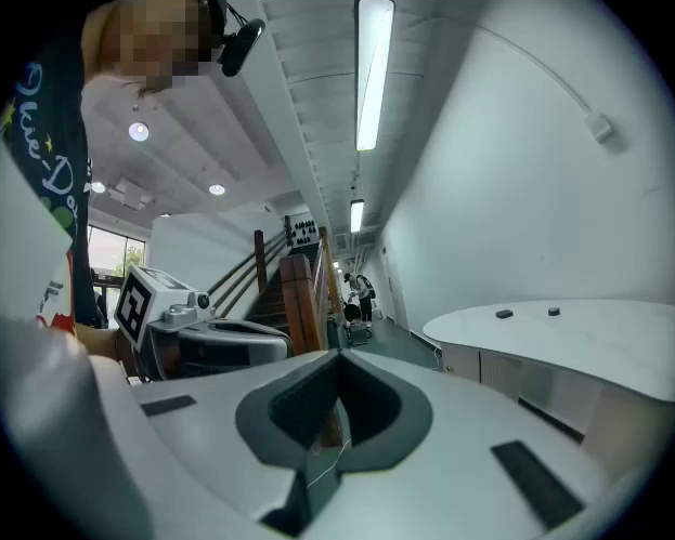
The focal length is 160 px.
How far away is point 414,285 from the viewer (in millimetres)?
2353

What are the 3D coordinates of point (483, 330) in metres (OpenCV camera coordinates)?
(0.595, 0.250, 0.505)

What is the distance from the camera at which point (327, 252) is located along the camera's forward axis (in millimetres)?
3083

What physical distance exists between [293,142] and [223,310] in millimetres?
2203

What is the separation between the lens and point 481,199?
79.9 cm

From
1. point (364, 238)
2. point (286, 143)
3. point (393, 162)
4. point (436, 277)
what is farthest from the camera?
point (364, 238)

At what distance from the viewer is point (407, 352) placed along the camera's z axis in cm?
219.2

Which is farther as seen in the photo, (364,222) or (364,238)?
(364,238)

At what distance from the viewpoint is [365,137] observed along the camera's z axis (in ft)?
3.714

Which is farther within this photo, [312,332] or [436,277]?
[436,277]

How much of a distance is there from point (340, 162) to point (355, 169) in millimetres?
266

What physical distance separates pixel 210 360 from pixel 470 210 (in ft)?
4.735

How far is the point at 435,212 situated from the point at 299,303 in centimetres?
149.6

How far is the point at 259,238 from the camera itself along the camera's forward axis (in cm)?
329.3

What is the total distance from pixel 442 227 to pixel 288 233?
5012 millimetres

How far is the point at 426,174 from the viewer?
4.460ft

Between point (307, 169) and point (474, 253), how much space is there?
71.82 inches

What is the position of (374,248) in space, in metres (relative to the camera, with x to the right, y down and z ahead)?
(1.082, -0.637, 4.664)

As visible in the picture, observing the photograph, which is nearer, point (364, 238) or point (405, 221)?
point (405, 221)

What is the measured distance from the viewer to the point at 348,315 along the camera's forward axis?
3606 millimetres

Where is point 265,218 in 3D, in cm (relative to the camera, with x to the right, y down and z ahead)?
(-202.2, -146.6, 425.0)

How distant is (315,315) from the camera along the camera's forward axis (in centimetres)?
93.5

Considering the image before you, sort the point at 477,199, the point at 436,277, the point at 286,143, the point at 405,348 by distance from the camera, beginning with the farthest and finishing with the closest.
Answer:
the point at 405,348, the point at 436,277, the point at 286,143, the point at 477,199
